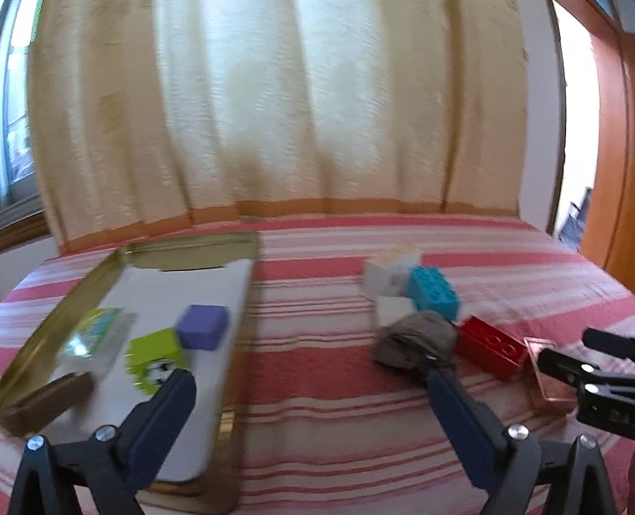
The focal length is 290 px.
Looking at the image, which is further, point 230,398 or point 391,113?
point 391,113

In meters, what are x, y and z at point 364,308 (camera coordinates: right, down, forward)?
(0.047, 0.050, 0.278)

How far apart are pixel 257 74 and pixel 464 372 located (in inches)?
19.64

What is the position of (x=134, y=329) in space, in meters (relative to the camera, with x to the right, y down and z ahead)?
(-0.179, 0.066, 0.234)

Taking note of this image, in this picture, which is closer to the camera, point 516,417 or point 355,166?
point 516,417

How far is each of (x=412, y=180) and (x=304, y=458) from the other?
0.531 m

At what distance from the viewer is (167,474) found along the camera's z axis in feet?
0.369

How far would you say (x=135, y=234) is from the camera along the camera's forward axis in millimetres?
480

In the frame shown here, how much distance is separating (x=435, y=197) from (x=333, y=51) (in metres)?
0.355

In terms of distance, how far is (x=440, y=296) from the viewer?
226 millimetres

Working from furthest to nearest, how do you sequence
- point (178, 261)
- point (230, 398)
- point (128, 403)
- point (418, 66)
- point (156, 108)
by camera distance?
point (418, 66) → point (156, 108) → point (178, 261) → point (128, 403) → point (230, 398)

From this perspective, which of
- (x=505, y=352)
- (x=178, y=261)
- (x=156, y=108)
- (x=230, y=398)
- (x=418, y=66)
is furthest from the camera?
(x=418, y=66)

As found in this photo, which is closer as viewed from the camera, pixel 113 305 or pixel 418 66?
pixel 113 305

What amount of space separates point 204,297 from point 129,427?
0.237 m

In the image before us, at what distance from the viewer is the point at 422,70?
1.433 feet

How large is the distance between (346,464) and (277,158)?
458 mm

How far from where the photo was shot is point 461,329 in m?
0.211

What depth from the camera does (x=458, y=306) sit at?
0.222 m

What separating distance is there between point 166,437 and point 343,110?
0.513 m

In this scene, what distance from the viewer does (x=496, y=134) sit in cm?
50.7

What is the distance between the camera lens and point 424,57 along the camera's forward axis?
42.1 cm

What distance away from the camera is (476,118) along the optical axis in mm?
480

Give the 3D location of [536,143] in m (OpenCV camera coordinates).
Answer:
(0.608, -0.342, 0.590)
